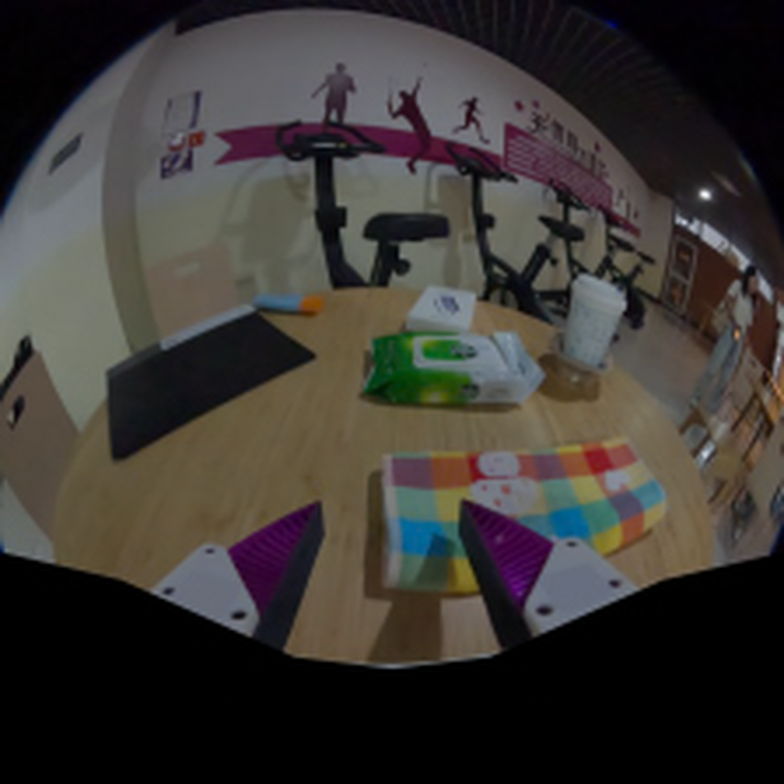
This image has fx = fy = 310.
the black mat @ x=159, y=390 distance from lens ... 33.1 cm.
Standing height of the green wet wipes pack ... 4.7 cm.
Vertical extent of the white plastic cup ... 15.1 cm.
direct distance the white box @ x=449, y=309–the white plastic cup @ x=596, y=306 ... 26.0 cm.
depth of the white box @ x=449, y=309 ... 52.4 cm.
